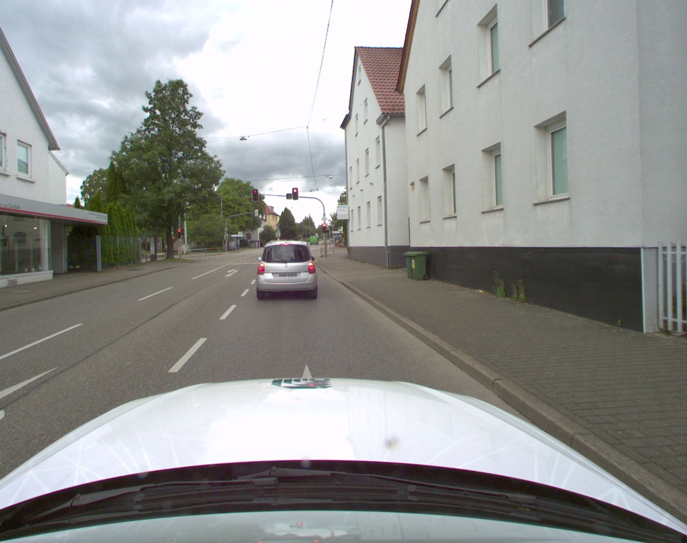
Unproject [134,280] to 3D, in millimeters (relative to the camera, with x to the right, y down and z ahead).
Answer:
(-10004, 462, 16040)

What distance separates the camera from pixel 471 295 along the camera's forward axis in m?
9.01

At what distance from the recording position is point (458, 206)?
10.3 metres

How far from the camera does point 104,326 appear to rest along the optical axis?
642cm

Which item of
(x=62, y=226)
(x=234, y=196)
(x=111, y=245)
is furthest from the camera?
(x=234, y=196)

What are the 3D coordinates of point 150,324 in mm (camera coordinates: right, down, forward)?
(-3700, 998, 6517)

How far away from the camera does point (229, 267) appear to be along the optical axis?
22.3 metres

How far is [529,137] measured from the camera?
24.3ft

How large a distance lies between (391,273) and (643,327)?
9674mm

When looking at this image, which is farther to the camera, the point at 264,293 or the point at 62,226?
the point at 62,226

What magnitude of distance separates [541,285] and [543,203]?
1.51 m

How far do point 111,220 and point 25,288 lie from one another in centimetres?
1038

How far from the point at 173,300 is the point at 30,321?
3.09m

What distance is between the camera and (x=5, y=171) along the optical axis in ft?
39.9

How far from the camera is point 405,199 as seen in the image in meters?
17.1

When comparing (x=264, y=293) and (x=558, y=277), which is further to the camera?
(x=264, y=293)

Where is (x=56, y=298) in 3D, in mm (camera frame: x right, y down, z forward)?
(-9400, 912, 10706)

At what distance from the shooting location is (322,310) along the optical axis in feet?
26.4

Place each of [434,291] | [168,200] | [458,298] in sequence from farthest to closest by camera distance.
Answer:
[168,200], [434,291], [458,298]

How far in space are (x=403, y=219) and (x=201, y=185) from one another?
78.5 ft

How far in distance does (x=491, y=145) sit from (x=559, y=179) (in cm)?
189

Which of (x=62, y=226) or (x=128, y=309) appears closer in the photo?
(x=128, y=309)

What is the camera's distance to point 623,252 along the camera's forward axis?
577 cm
